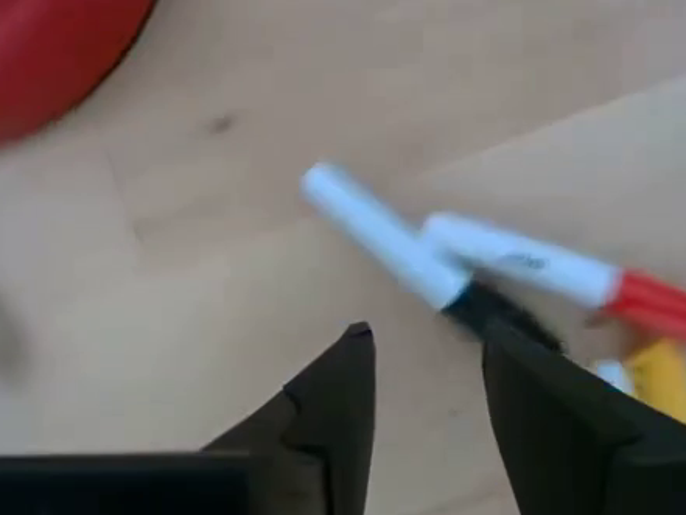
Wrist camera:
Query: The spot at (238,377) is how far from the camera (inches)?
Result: 5.9 in
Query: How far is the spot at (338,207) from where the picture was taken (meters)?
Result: 0.141 m
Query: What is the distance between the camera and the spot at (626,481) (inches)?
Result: 2.1 in
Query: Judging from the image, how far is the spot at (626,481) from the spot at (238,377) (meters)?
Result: 0.114 m
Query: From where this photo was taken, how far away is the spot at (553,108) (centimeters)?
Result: 13.5 cm
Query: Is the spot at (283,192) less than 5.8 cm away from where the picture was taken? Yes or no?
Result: No
